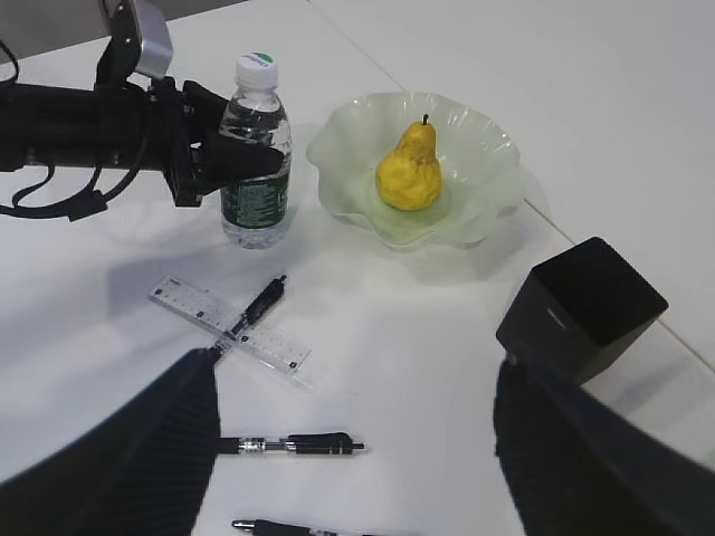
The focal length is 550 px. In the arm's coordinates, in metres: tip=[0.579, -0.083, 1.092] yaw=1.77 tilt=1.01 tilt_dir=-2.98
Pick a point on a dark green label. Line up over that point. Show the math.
Dark green label: pixel (251, 203)
Going straight down, the gripper lands at: (320, 534)
Error right in the image ≈ -0.067 m
Error up in the image ≈ 0.258 m
Image right, in the arm's axes = (cos(yaw), sin(yaw)) = (cos(1.77), sin(1.77)) = (-0.198, 0.980)
Image up, in the arm's axes = (-sin(yaw), cos(yaw)) = (-0.980, -0.198)
Move = error right × image right + error up × image up = -0.067 × (-0.198, 0.980) + 0.258 × (-0.980, -0.198) = (-0.240, -0.117) m
New position = tip + move = (0.579, -0.083) + (-0.240, -0.117) = (0.339, -0.200) m
Distance to move = √((-0.240)² + (-0.117)²) = 0.267 m
Already lined up (within 0.02 m)? 0.267 ≥ 0.02, so no
